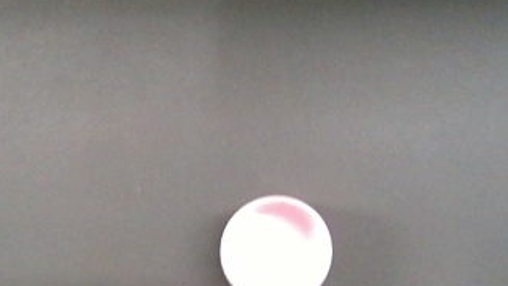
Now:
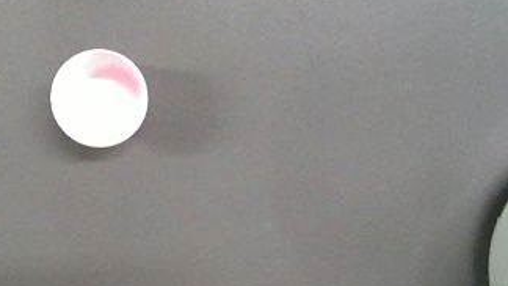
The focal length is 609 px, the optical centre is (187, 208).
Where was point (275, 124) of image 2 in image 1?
[467, 281]
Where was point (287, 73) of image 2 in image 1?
[487, 223]
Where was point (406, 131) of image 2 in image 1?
out of view
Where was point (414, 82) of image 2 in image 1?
out of view
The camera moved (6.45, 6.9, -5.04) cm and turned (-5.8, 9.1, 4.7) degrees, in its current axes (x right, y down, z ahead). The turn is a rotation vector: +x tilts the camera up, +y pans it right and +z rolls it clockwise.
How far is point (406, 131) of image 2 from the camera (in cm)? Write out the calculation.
Same point in image 1: out of view, so can't triangulate
Depth ~ 56.4 cm
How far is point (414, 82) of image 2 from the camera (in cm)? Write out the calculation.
Same point in image 1: out of view, so can't triangulate
Depth ~ 55.5 cm
